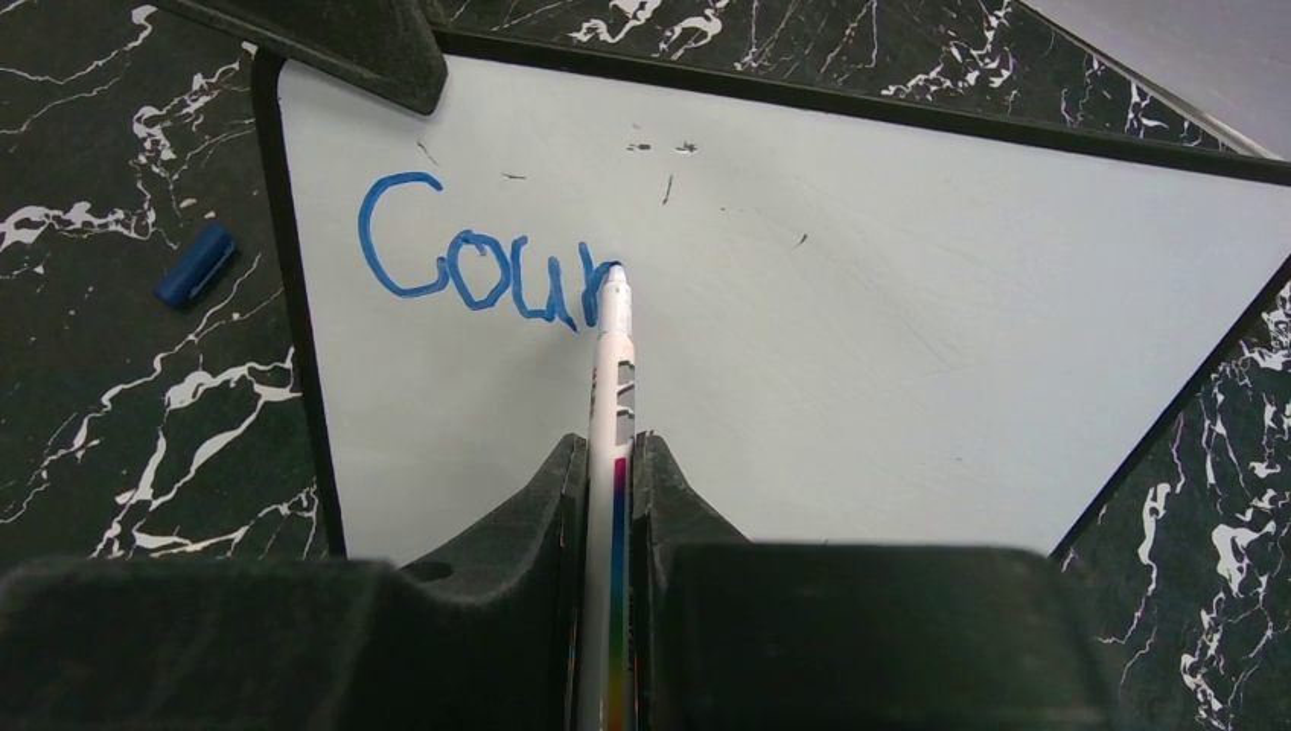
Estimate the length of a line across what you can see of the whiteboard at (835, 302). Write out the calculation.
Actual size ≈ 28.9 cm
Opposite edges: (308, 310), (1252, 297)
Apparent size = √((1252 − 308)² + (310 − 297)²) = 944 px
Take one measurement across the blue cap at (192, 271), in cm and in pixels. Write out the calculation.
Actual size ≈ 4.1 cm
Opposite edges: (167, 302), (227, 230)
Apparent size = √((227 − 167)² + (302 − 230)²) = 94 px
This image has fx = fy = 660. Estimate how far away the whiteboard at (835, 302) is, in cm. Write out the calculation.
Depth = focal length × actual size / apparent size = 660 × 28.9 / 944 = 20.2 cm
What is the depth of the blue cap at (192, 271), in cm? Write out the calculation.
Depth = focal length × actual size / apparent size = 660 × 4.1 / 94 = 28.8 cm
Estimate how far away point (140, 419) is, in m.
0.279
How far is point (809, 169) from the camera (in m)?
0.173
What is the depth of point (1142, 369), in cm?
22.2
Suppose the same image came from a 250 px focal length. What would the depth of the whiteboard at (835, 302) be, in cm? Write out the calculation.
Depth = focal length × actual size / apparent size = 250 × 28.9 / 944 = 7.7 cm
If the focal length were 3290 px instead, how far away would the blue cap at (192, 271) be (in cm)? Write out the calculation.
Depth = focal length × actual size / apparent size = 3290 × 4.1 / 94 = 143.5 cm
